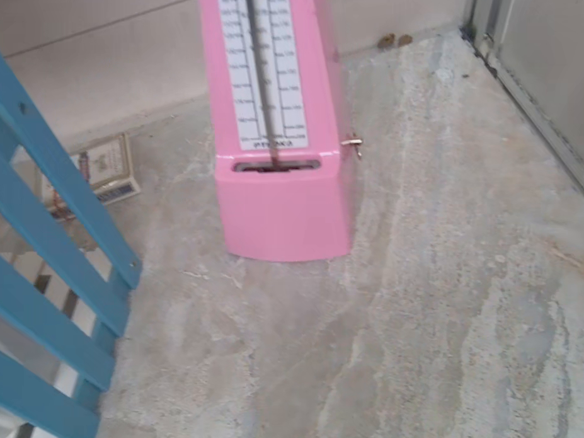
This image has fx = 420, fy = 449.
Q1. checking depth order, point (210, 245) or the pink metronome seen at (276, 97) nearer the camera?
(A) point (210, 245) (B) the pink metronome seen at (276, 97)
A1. B

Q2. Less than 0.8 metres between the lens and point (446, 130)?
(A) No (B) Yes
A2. B

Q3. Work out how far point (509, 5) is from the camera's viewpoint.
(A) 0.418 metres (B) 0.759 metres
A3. A

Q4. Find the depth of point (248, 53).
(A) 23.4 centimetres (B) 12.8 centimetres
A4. A

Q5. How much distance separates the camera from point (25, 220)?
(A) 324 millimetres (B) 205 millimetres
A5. B

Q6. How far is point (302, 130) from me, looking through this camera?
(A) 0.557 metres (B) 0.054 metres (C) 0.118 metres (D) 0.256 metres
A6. D

